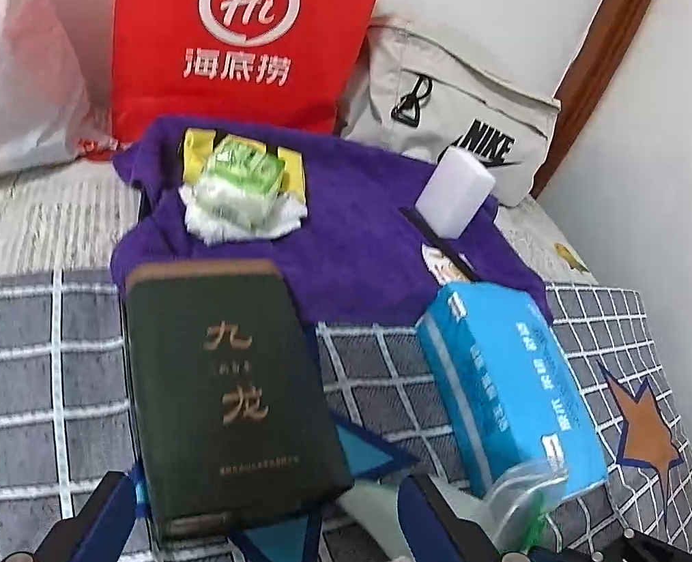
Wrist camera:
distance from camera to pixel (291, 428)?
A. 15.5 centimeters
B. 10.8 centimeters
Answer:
A. 15.5 centimeters
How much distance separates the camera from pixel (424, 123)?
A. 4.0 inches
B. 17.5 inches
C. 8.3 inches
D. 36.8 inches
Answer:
B. 17.5 inches
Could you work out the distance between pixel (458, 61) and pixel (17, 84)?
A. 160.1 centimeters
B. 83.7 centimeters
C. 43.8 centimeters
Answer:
C. 43.8 centimeters
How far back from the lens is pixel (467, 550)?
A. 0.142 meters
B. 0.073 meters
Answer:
B. 0.073 meters
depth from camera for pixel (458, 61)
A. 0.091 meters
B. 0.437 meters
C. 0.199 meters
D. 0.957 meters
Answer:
B. 0.437 meters
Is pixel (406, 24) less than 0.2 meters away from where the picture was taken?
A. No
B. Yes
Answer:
A. No
